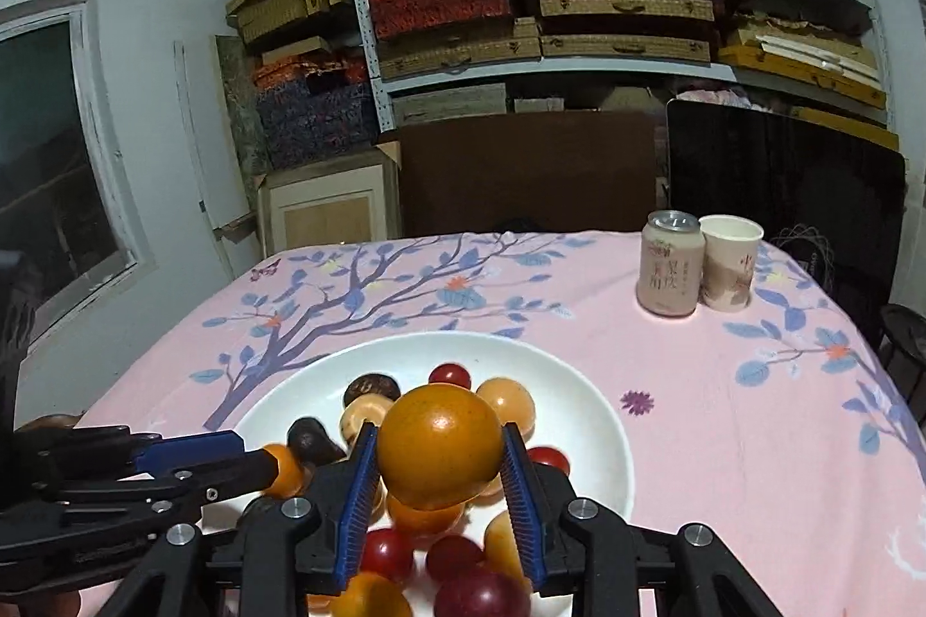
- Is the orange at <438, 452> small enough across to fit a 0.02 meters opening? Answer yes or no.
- No.
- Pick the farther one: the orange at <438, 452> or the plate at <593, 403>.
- The plate.
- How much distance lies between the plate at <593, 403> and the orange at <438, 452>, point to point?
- 16.1 centimeters.
